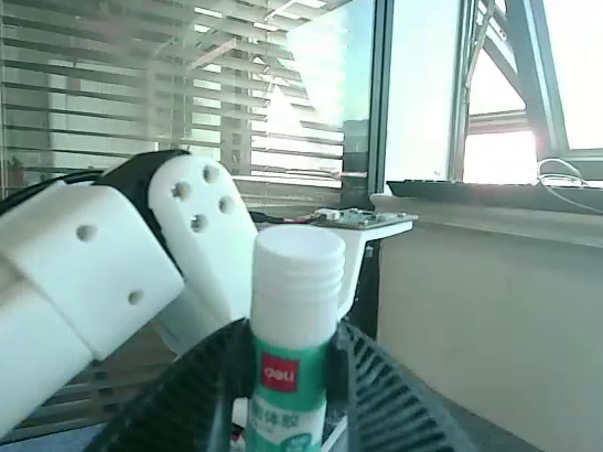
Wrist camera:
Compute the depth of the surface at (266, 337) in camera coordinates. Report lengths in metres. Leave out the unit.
0.114
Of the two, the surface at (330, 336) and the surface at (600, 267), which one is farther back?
surface at (600, 267)
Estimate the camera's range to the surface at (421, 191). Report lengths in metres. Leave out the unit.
0.647
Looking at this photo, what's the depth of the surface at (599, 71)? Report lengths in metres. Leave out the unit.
0.811
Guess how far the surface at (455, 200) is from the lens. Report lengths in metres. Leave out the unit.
0.598
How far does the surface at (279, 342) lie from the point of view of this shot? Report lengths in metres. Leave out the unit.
0.112
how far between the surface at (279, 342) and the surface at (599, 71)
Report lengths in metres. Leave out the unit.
0.900
